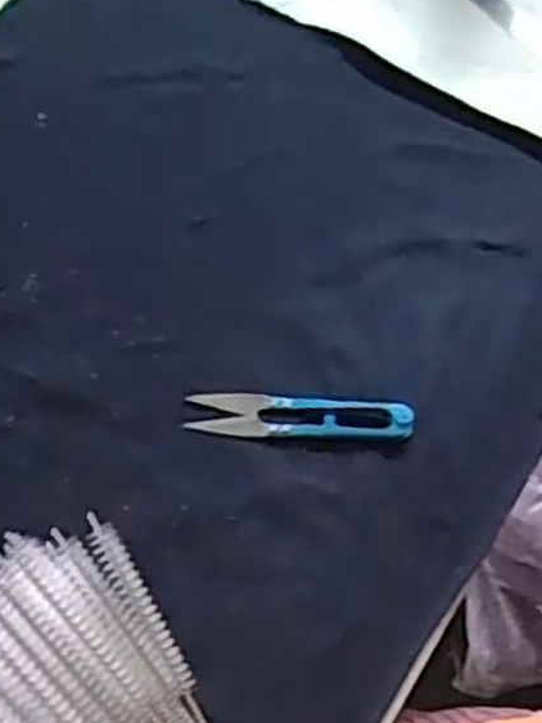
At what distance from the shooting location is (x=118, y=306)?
0.572 m

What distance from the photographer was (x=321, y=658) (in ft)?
1.445

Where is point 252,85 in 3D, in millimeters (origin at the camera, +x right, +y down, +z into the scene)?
(-13, -198, 709)

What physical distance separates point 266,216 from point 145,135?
0.384 feet

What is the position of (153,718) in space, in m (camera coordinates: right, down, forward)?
(-0.039, 0.118, 0.313)

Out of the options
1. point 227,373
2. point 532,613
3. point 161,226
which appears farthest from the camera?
point 532,613

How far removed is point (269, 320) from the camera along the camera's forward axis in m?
0.573

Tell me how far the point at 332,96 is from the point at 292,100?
39 millimetres

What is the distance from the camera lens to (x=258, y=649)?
44.1 cm

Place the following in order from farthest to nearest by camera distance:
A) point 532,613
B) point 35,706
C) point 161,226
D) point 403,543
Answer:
1. point 532,613
2. point 161,226
3. point 403,543
4. point 35,706

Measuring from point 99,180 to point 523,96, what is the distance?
0.335m

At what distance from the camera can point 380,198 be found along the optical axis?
641 millimetres

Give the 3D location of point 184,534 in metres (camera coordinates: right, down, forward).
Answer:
(-0.043, 0.086, 0.478)

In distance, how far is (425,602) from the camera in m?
0.457

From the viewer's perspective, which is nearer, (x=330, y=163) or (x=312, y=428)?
(x=312, y=428)

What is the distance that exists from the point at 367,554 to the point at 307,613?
1.79 inches

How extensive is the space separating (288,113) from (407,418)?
26.9 centimetres

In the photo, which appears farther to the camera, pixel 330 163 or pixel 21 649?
pixel 330 163

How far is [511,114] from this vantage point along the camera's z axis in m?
0.750

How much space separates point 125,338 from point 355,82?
29.9 cm

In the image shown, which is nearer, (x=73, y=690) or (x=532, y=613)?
(x=73, y=690)

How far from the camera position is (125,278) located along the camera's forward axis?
1.914ft

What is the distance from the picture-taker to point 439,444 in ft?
1.706
